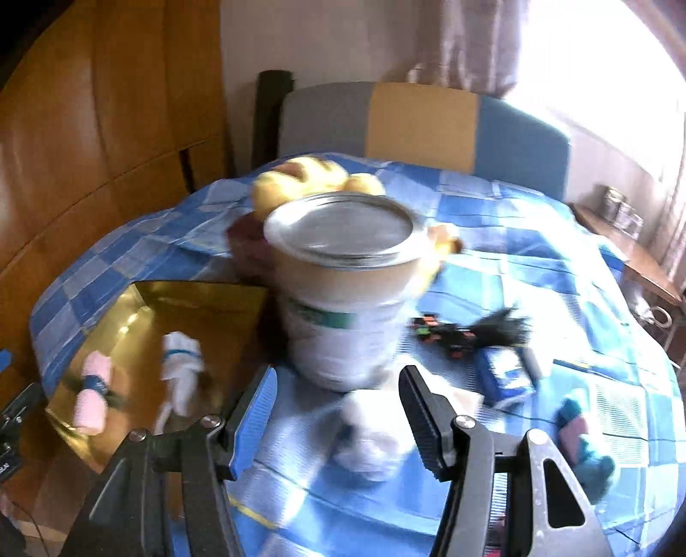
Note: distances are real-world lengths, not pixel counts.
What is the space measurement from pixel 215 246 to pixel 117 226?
0.729m

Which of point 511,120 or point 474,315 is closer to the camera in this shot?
point 474,315

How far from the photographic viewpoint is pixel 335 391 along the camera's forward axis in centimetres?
26.1

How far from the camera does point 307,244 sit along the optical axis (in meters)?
0.171

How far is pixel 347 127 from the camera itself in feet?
2.586

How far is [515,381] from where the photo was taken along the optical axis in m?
0.233

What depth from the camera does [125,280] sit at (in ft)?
1.409

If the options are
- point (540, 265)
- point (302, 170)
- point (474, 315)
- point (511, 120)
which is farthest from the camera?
point (511, 120)

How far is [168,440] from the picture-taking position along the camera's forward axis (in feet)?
0.202

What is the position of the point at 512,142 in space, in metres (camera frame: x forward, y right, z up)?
(0.600, 0.573, 0.509)

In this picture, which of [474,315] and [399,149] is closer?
[474,315]

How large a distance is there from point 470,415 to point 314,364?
16.1 cm

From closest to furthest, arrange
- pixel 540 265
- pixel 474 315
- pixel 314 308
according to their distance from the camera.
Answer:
pixel 314 308
pixel 474 315
pixel 540 265

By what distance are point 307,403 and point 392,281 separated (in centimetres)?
15.6

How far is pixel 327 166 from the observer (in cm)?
29.2

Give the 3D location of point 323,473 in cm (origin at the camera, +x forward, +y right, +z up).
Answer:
(19.7, -1.1, -15.5)

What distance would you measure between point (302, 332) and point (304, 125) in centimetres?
93.6

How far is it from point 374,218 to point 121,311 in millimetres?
403

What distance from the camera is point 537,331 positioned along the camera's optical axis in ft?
0.992

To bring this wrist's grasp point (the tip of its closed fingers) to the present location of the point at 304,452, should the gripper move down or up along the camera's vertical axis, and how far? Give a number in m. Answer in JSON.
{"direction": "down", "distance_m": 0.103}

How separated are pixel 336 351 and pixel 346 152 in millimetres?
835

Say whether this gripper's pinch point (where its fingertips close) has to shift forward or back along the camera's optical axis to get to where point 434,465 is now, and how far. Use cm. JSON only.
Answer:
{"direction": "back", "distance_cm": 6.8}

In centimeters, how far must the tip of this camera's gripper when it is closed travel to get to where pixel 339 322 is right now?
6.3

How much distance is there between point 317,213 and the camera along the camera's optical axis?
8.12 inches

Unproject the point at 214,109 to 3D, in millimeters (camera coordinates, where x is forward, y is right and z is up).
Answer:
(1009, -646, 998)

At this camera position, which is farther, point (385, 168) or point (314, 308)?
point (385, 168)

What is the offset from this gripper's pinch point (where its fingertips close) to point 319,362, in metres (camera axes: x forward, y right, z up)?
(0.104, -0.017, -0.020)
